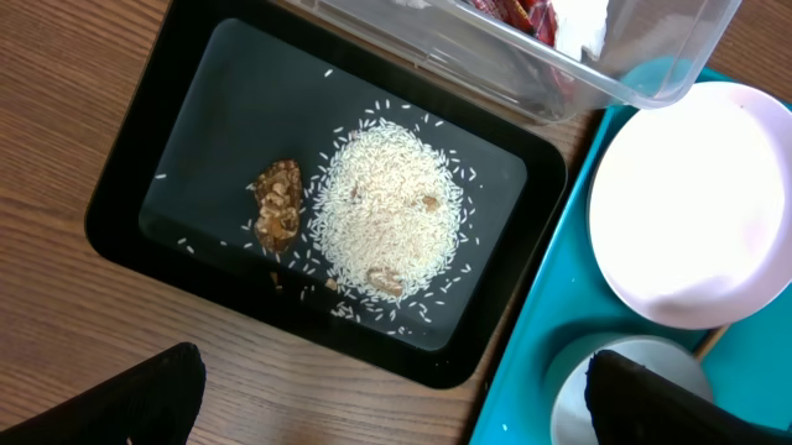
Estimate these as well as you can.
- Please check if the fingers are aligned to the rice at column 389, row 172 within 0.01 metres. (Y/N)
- N
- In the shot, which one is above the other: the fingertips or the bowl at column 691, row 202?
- the bowl at column 691, row 202
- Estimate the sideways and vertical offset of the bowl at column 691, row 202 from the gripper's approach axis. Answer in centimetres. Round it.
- 23 centimetres to the right and 5 centimetres down
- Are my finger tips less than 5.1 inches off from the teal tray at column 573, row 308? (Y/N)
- N
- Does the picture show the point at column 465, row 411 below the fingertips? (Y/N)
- Y
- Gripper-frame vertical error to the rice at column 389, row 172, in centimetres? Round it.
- 2 centimetres down
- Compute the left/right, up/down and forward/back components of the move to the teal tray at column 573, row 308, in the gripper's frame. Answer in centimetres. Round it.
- 14 centimetres to the right, 13 centimetres down and 19 centimetres forward
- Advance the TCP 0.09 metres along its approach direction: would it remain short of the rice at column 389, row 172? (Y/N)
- Y
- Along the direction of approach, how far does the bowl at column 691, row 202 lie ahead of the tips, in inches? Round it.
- 9 inches
